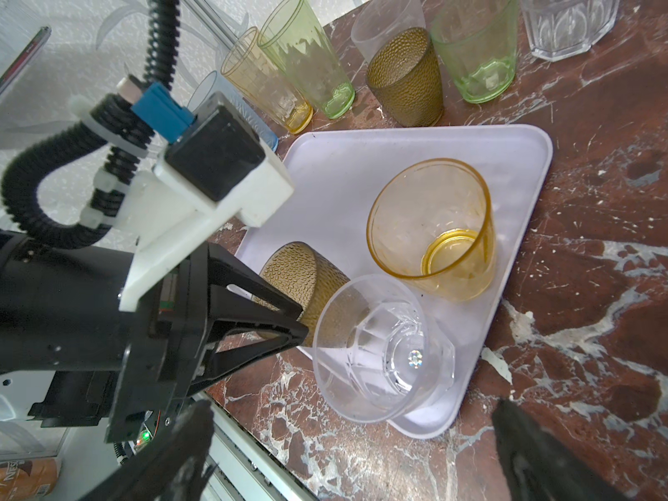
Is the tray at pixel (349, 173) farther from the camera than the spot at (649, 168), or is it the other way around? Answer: The farther one is the tray at pixel (349, 173).
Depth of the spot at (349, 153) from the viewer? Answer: It's roughly 407 mm from the lens.
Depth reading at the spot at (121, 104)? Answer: Maybe 103 mm.
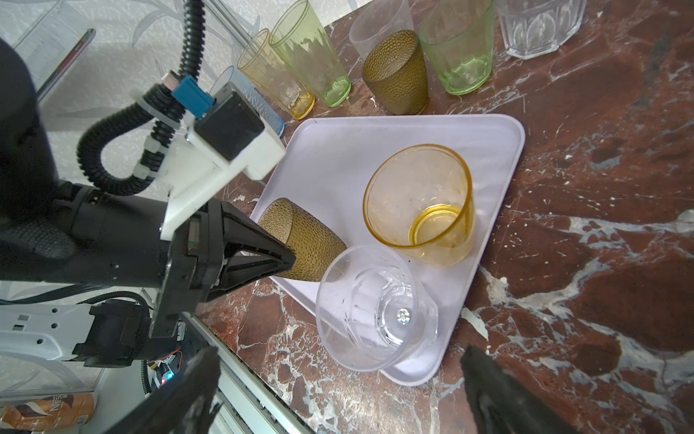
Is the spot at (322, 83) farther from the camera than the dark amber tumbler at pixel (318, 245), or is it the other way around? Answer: The farther one is the spot at (322, 83).
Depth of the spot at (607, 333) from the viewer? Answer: It's roughly 168 mm from the lens.
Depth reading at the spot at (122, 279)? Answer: Maybe 152 mm.
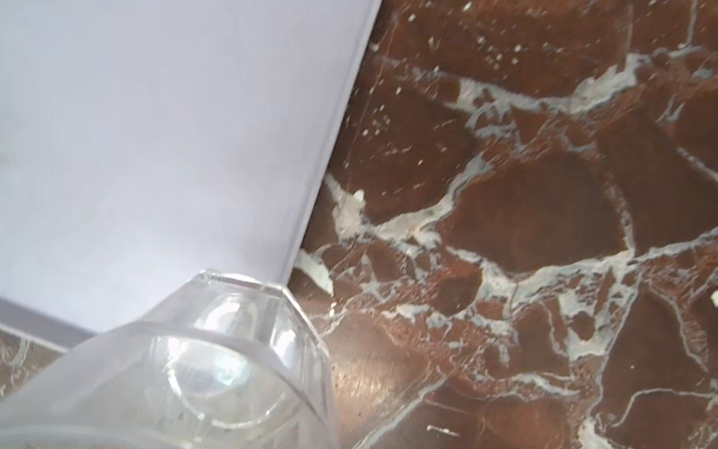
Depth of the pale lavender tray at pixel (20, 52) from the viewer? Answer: It's roughly 215 mm from the lens.
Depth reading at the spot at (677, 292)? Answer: Maybe 236 mm.
